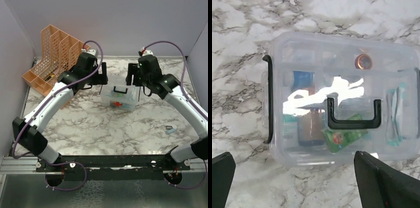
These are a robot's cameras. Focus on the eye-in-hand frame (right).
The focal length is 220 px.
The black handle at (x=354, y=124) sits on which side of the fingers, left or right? Going by the photo, right.
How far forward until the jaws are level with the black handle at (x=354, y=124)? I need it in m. Something like 0.11 meters.
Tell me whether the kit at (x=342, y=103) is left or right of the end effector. Right, I think.
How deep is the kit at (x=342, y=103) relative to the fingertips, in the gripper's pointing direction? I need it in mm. 126 millimeters in the pointing direction.
